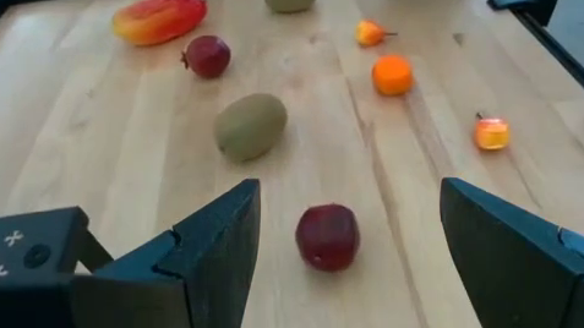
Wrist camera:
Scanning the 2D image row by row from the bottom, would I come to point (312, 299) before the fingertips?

yes

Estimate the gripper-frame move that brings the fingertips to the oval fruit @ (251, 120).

6.4 cm left, 6.0 cm down and 22.6 cm forward

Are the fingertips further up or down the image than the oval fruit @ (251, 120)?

down

